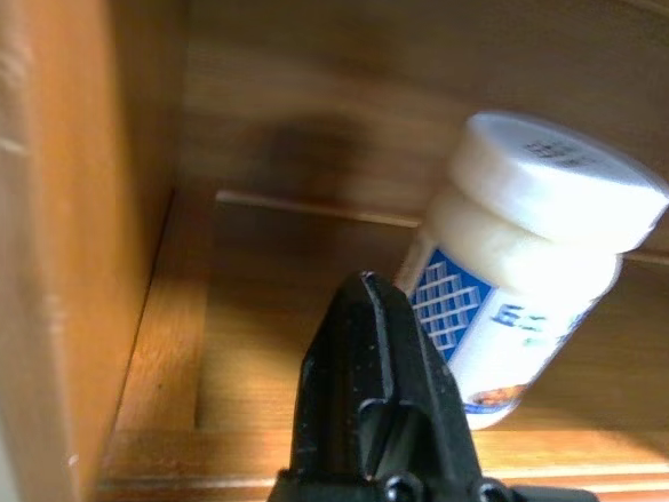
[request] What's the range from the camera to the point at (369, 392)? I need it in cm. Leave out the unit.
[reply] 6.7
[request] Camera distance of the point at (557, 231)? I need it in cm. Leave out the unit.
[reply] 12.0
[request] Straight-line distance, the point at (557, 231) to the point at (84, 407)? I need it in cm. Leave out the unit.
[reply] 11.9
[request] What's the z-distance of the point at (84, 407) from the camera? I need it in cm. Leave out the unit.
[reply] 8.7
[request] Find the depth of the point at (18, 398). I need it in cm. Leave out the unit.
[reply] 7.7
